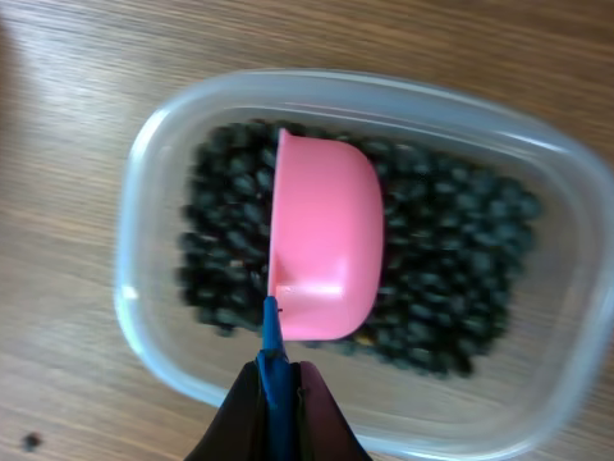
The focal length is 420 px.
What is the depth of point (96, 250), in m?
0.227
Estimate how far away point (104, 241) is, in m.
0.226
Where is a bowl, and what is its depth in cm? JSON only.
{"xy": [539, 397], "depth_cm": 13.7}
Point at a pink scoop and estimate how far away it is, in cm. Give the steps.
Position in the image: (326, 215)
Endpoints: (320, 338), (333, 141)
Span in the image = √((333 − 320)² + (338 − 141)²) = 197 px
Physical span ≈ 6.6 cm
Depth = focal length × physical span ÷ span in the image = 420 × 6.6 ÷ 197 = 14.1 cm
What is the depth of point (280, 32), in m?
0.191
